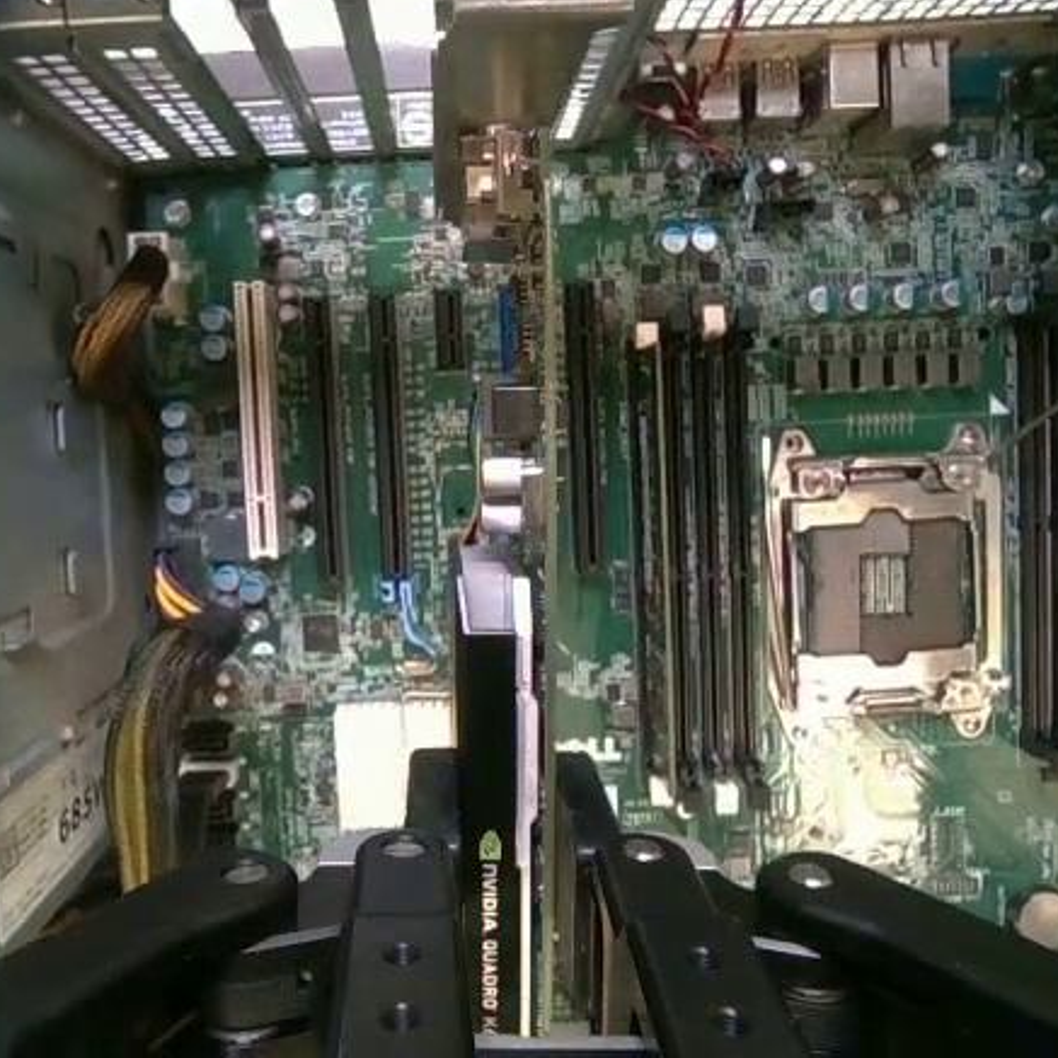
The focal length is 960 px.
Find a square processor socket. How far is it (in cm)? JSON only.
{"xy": [887, 543], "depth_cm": 30.3}
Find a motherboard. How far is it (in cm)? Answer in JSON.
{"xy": [834, 524], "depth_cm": 30.3}
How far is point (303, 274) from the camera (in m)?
0.301
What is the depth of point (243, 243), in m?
0.301
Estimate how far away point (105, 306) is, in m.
0.237
